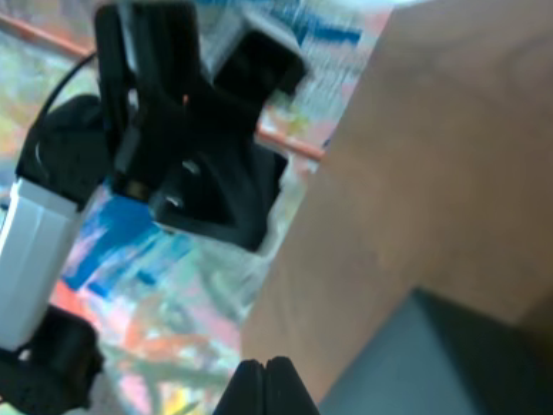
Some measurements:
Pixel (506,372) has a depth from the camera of 26.4 cm.
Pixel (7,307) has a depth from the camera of 39.7 cm.
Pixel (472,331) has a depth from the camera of 29.1 cm.
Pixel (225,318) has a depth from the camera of 142.3 cm.
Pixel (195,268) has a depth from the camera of 137.0 cm.
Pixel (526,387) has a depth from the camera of 26.0 cm.
